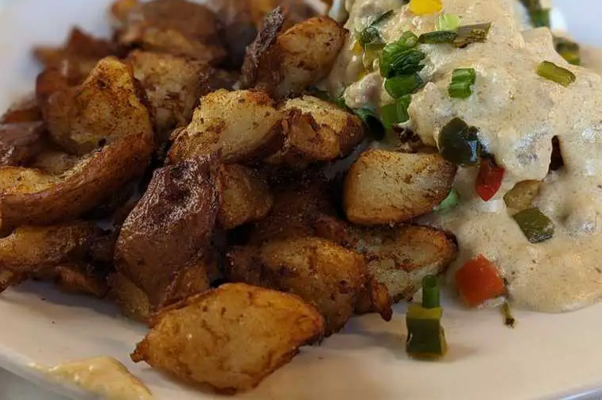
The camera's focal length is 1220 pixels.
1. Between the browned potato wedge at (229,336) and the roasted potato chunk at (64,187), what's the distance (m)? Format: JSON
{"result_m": 0.068}
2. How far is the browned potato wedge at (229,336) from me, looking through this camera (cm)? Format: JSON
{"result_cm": 28.9}
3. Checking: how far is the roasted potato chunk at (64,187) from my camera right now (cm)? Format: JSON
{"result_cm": 32.4}
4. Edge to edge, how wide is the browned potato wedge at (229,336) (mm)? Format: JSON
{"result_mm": 25}
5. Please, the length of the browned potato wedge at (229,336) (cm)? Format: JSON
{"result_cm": 4.6}
